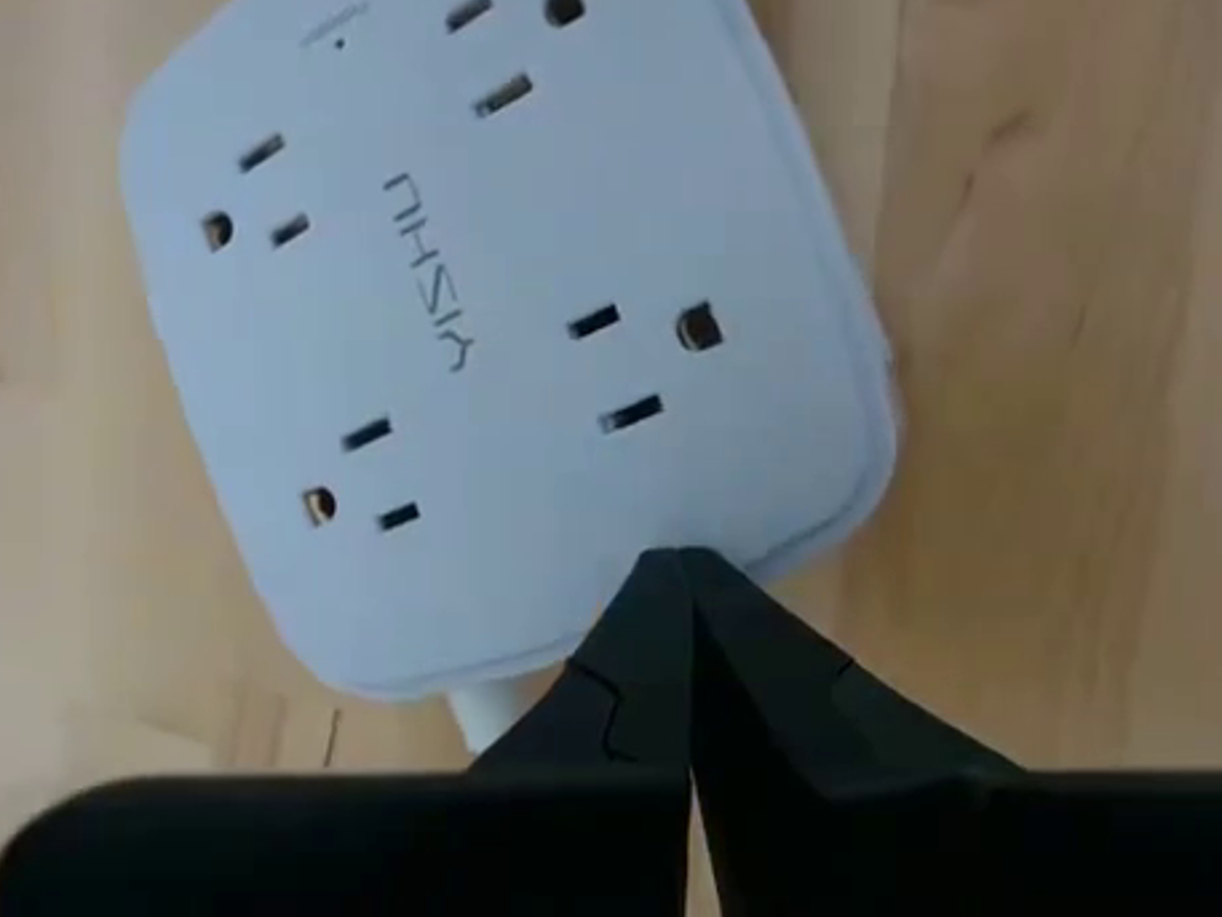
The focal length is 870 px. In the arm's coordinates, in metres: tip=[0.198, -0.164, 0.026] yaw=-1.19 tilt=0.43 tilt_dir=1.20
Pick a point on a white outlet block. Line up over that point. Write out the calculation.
White outlet block: pixel (496, 306)
Going straight down, the gripper lands at: (756, 528)
Gap right in the picture ≈ -0.029 m
Gap up in the picture ≈ 0.038 m
Picture right, in the arm's axes = (cos(yaw), sin(yaw)) = (cos(-1.19), sin(-1.19)) = (0.372, -0.928)
Picture up, in the arm's axes = (-sin(yaw), cos(yaw)) = (0.928, 0.372)
Move = gap right · picture right + gap up · picture up = -0.029 · (0.372, -0.928) + 0.038 · (0.928, 0.372) = (0.024, 0.041) m
New position = tip + move = (0.198, -0.164) + (0.024, 0.041) = (0.222, -0.123) m
Length of the move = √(0.024² + 0.041²) = 0.048 m
Lined up before moving (within 0.02 m)? 0.048 ≥ 0.02, so no
